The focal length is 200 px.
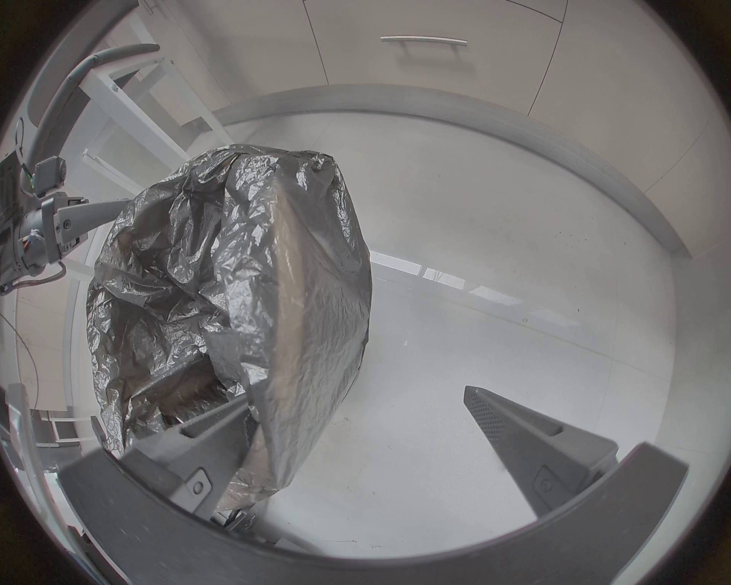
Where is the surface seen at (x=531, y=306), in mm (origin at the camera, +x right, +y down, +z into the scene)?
(284, 23, 273)

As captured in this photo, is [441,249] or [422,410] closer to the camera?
[422,410]

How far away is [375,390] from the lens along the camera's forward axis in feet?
0.922

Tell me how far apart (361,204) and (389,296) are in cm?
18.7

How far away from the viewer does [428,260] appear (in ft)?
1.035

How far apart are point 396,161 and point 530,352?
1.478ft

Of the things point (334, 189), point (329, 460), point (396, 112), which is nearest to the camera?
point (334, 189)

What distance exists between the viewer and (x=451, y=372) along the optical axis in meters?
0.272

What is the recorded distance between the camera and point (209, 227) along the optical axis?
0.378ft

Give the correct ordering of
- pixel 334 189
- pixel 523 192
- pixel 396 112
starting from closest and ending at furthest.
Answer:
pixel 334 189 → pixel 523 192 → pixel 396 112

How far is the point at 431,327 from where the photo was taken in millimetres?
292

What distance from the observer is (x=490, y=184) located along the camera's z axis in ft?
1.094

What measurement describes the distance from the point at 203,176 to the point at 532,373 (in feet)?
1.501

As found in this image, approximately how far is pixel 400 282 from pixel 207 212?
267mm

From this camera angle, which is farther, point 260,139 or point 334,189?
point 260,139

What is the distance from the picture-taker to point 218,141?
1.764ft

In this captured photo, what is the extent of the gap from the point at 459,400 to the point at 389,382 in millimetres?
113

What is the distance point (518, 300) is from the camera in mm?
279

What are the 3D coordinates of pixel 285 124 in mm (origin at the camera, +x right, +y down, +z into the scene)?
(-254, -533, 477)

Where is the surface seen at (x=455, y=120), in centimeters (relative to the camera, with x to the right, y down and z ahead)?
(23.1, -44.4, 37.6)

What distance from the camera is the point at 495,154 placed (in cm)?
35.1

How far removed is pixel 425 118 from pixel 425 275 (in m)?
0.451

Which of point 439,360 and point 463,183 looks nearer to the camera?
point 439,360
